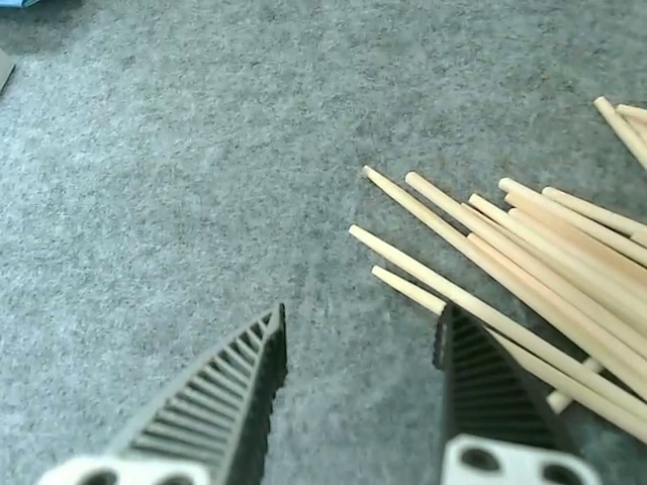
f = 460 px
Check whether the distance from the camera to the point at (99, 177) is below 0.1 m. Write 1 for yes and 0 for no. 0
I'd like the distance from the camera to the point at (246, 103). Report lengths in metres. It's 0.247 m away.
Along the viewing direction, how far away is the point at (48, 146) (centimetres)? The depth is 26.8 cm.
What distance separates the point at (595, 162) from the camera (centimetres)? The camera is 19.0 cm from the point at (595, 162).
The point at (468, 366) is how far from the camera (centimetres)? That's 10.1 cm.
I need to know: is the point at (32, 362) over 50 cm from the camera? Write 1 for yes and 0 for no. 0
